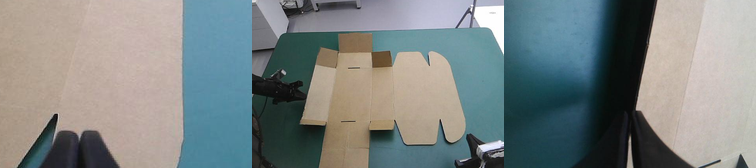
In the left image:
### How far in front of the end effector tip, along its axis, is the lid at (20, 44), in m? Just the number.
0.245

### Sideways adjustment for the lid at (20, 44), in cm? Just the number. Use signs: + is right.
-5.4

